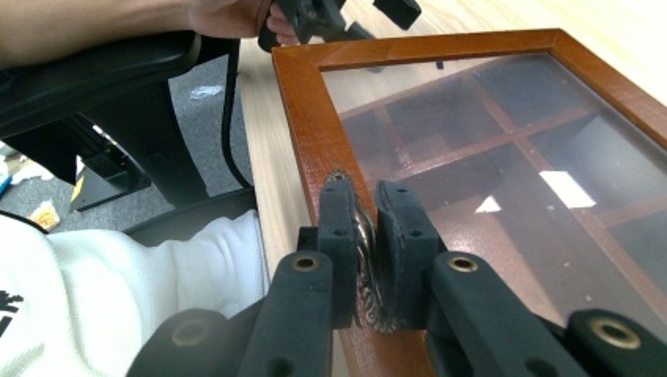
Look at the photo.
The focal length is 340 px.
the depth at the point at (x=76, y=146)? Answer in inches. 44.8 in or so.
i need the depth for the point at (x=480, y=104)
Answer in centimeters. Roughly 21.1 cm.
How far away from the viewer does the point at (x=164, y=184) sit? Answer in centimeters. 48.4 cm.
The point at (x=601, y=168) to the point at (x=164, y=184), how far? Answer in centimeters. Around 48.9 cm.
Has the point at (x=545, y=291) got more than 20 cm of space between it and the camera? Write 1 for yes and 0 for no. 0
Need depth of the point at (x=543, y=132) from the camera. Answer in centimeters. Depth: 20.3 cm.
